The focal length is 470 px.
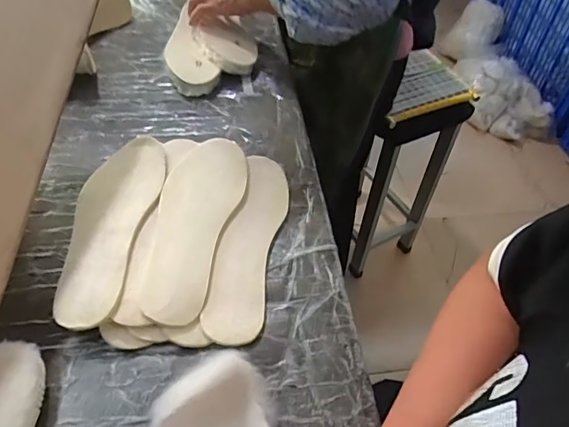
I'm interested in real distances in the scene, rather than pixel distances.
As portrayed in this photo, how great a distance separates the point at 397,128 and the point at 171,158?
59.0 centimetres

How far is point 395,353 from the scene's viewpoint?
1.461 m

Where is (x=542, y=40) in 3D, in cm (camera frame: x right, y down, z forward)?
(106.1, -71.1, 193.0)

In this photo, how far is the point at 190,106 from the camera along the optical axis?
0.687 meters

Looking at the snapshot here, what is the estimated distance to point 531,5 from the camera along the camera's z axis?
1970 millimetres

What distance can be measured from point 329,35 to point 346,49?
0.409 ft

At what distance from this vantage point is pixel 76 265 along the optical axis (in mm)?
473

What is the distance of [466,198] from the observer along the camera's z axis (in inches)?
76.45

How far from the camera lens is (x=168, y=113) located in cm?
67.5

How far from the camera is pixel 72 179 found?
0.586 meters

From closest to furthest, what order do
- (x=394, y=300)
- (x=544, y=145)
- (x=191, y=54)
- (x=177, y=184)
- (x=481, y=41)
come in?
(x=177, y=184)
(x=191, y=54)
(x=394, y=300)
(x=544, y=145)
(x=481, y=41)

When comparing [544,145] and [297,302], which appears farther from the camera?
[544,145]

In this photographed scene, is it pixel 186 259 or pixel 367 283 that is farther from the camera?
pixel 367 283

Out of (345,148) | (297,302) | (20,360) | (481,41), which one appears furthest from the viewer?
(481,41)

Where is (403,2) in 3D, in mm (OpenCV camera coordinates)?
(185, -328, 729)

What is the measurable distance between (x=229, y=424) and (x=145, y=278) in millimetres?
163

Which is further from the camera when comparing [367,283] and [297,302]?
[367,283]

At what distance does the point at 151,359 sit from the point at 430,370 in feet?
0.820

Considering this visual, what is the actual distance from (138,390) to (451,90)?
928 millimetres

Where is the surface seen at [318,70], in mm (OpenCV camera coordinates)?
(54, -229, 750)

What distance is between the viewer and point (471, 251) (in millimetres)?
1529

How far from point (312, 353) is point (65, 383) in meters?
0.225

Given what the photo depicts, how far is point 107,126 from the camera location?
0.655m
